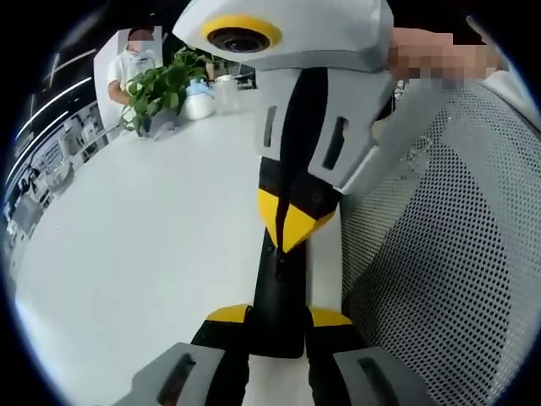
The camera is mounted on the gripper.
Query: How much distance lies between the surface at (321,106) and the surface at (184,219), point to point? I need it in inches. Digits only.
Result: 7.5
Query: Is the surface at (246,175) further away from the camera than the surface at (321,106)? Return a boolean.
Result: true
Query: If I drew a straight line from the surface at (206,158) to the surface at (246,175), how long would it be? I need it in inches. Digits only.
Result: 4.1
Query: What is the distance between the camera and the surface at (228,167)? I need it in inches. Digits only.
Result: 10.6
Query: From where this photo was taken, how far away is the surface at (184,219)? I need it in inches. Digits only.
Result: 7.7
